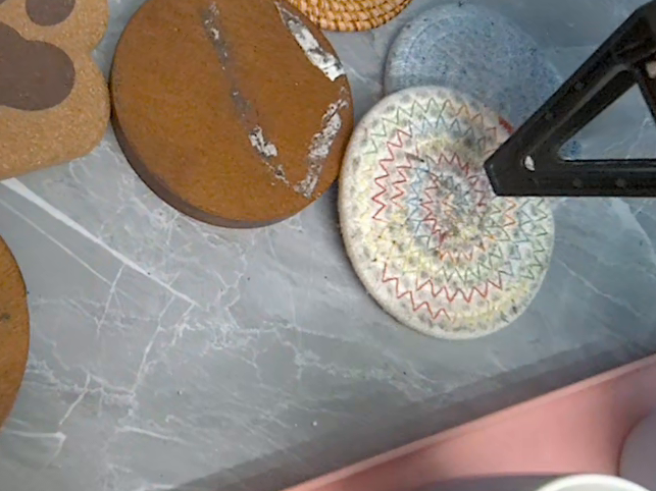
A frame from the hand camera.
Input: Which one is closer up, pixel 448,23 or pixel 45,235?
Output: Pixel 45,235
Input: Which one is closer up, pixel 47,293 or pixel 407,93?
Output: Pixel 47,293
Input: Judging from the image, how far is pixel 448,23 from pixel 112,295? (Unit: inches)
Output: ~8.7 in
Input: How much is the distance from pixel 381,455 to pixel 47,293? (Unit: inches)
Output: ~5.5 in
